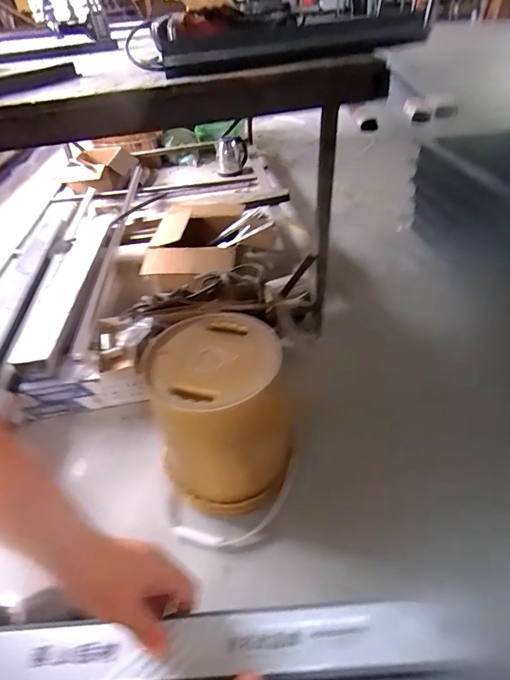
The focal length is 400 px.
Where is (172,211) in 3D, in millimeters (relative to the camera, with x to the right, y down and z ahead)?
(-374, -580, 1789)

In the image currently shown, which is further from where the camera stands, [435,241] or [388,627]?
[435,241]

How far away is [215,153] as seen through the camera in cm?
250.3

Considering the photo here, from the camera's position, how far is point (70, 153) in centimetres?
247.2

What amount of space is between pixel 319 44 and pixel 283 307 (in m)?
0.669

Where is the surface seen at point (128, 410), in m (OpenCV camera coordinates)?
(-0.360, 0.199, 1.154)

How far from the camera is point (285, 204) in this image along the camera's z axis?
1899 mm

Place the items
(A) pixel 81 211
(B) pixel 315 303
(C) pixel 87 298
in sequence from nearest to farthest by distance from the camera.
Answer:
(B) pixel 315 303 < (C) pixel 87 298 < (A) pixel 81 211

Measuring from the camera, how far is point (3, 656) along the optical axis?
355 millimetres

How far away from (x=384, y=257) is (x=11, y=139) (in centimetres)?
162.2

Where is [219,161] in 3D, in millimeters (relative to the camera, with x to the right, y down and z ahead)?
(-226, -1142, 2516)

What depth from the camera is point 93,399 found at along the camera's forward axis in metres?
1.135

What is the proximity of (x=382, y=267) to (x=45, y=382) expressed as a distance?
1248mm

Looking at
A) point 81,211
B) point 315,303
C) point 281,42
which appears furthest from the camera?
point 81,211

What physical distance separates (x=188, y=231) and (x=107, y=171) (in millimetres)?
934

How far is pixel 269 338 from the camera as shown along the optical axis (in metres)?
0.785

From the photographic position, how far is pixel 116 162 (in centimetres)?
247.9

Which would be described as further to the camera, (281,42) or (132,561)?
(281,42)

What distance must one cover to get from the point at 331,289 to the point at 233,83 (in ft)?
3.317

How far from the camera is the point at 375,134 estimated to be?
7.708 ft

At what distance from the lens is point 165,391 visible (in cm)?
73.6

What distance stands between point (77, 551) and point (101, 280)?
1.379 meters

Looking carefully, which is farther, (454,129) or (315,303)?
(454,129)
